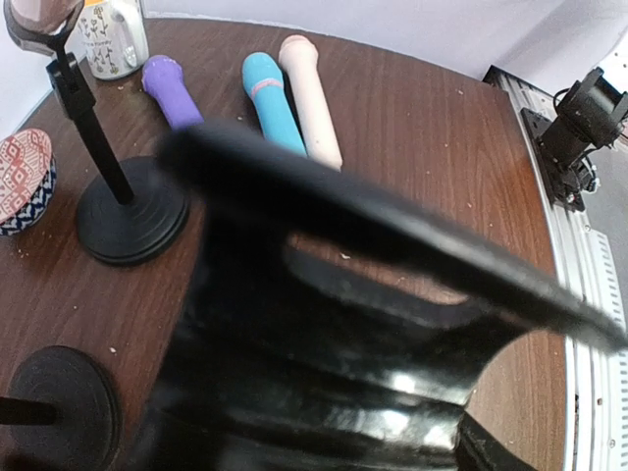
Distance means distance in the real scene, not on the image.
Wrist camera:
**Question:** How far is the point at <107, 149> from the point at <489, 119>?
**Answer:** About 47.4 centimeters

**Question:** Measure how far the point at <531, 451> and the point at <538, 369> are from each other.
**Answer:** About 7.9 centimeters

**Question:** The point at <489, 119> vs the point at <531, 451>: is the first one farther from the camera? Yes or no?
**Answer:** Yes

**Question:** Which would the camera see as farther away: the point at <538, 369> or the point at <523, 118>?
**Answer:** The point at <523, 118>

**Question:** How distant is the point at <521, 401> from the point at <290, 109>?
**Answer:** About 37.4 centimeters

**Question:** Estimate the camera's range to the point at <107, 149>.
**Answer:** About 19.7 centimeters

